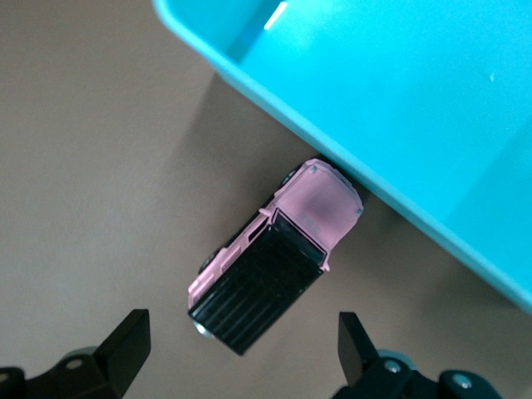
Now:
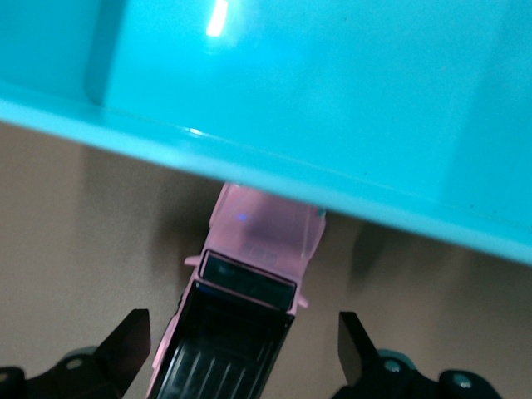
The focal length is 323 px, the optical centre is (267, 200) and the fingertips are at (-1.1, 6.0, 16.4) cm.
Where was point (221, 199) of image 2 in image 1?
[296, 176]
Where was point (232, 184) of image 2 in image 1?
[308, 169]
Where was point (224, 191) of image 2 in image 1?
[300, 172]
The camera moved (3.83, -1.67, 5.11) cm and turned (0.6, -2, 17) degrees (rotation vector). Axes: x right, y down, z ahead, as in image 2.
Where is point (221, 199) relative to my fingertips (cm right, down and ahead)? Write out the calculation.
In image 1: (296, 176)
Lens distortion: small
With the camera's turn undone = (296, 176) rotated by (-0.6, 2, -17) degrees = (299, 170)
Shift in x = 299 − 221 = 78 px
Pixels from centre = 299 − 267 = 32 px
Depth = (focal length × move right − pixels from centre × move ahead) ÷ shift = (323 × 3.83 − 32 × 5.11) ÷ 78 = (1237.09 − 163.52) ÷ 78 = 1073.57 ÷ 78 = 13.8 cm
Right of the camera = (x − centre x) × depth ÷ focal length = (221 − 267) × 13.8 ÷ 323 = -2.0 cm
Down from the camera = (y − centre y) × depth ÷ focal length = (199 − 200) × 13.8 ÷ 323 = 0.0 cm
From the fingertips = (right, down, depth) − fingertips = (-2.0, 0.0, 13.8) − (-1.1, 6.0, 16.4) = (-0.9, -6.0, -2.6) cm
Between the fingers? no
